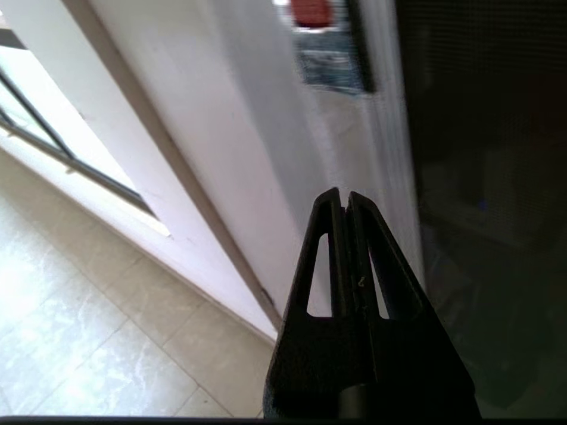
How far is the floor located at (x=19, y=308) from me, looking through this camera? -> Approximately 2.20 m.
How long would a straight line from the spot at pixel (x=158, y=99) to the floor located at (x=19, y=308) be? -> 2.04 m or so.
From where this photo was taken, how far away is the spot at pixel (x=148, y=251)? -> I'd estimate 2.08 m.
